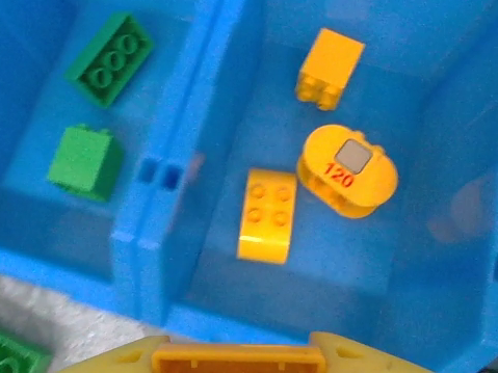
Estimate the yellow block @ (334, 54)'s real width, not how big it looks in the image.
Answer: 1.2 in.
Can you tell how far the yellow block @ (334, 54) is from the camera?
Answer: 10.8 in.
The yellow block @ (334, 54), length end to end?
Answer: 1.9 in.
